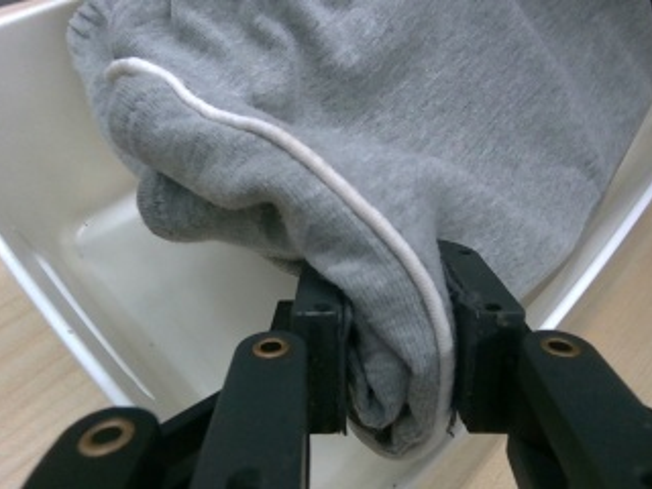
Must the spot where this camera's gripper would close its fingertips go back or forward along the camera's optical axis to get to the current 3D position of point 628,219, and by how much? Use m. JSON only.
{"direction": "forward", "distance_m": 0.023}

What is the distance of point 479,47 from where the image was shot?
13.2cm

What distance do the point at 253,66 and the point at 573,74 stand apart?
0.376 ft

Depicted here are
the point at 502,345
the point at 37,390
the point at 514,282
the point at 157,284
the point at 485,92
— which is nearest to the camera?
the point at 502,345

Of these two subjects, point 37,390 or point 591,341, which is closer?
point 37,390

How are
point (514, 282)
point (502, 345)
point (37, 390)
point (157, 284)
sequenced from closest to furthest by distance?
point (502, 345) → point (514, 282) → point (37, 390) → point (157, 284)

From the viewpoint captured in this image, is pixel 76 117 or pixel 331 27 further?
pixel 76 117

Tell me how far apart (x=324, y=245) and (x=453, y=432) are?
0.145ft

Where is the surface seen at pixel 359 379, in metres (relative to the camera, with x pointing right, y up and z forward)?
(0.007, -0.027, 0.087)

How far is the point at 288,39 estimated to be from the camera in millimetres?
111

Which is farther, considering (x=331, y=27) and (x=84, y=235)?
(x=84, y=235)

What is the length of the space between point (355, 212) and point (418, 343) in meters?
0.027

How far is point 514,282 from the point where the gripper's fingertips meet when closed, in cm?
3.2

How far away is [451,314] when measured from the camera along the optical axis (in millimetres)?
83

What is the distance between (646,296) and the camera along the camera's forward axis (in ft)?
0.767

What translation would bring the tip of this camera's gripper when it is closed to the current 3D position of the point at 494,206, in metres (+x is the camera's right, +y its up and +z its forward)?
(0.029, 0.018, 0.005)

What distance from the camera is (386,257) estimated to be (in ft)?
0.267

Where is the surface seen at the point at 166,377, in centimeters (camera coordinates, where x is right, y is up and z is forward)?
(-6.7, -5.6, 18.9)

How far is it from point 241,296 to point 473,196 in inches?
5.19

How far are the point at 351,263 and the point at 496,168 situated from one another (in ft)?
0.229

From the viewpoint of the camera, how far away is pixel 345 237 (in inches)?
3.27

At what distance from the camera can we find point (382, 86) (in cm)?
12.0

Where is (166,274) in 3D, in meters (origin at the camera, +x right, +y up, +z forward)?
(-0.076, -0.014, 0.216)

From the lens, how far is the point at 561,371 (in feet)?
0.200

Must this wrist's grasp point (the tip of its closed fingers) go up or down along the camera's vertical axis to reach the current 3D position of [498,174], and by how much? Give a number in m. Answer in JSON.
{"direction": "up", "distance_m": 0.028}

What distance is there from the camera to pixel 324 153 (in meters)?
0.087

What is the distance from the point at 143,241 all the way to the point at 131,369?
66 mm
